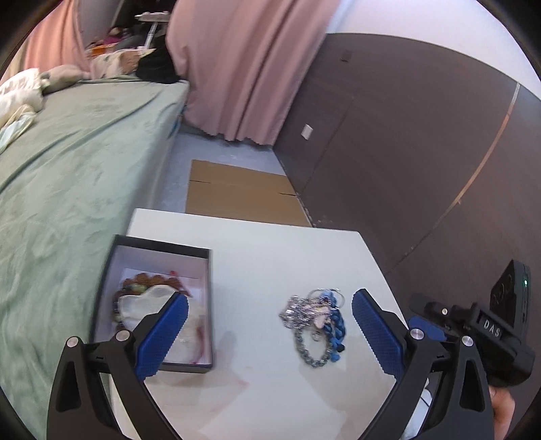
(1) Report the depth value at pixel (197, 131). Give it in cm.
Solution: about 147 cm
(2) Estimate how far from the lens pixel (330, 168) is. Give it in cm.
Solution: about 105 cm
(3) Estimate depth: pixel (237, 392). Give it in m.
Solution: about 0.16 m
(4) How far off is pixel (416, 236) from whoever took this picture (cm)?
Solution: about 60 cm
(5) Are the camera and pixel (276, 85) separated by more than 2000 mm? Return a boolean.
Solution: false
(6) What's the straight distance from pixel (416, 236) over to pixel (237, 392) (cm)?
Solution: about 71 cm
